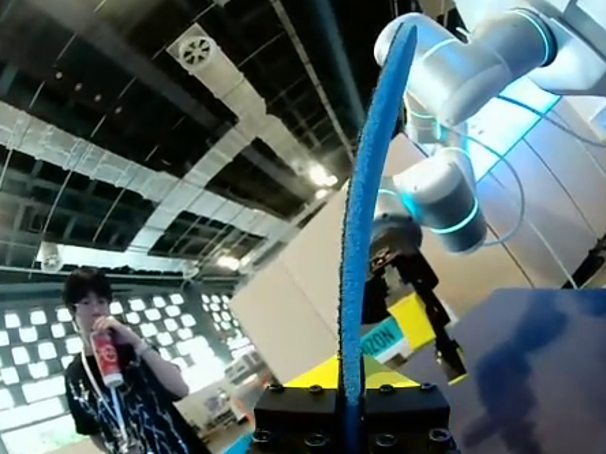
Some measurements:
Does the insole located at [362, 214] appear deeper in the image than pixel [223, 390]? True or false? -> False
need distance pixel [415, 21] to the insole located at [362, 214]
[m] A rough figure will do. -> 0.42 meters
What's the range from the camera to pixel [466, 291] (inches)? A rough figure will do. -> 74 inches
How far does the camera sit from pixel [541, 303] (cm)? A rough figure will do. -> 46 centimeters
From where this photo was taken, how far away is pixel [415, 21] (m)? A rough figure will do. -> 0.33 meters
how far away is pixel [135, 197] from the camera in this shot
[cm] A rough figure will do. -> 539 centimeters
